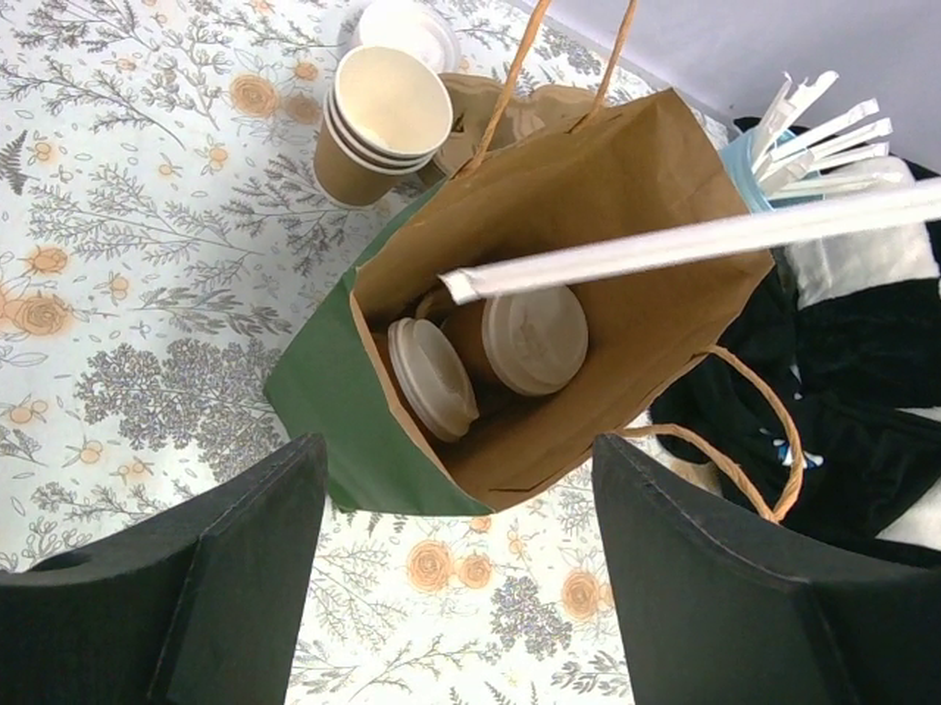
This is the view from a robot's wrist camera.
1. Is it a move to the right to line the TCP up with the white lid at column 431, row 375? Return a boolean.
false
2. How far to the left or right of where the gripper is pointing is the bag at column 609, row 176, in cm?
right by 8.4 centimetres
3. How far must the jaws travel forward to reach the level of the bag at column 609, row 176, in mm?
243 millimetres
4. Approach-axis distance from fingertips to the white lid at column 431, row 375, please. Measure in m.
0.169 metres
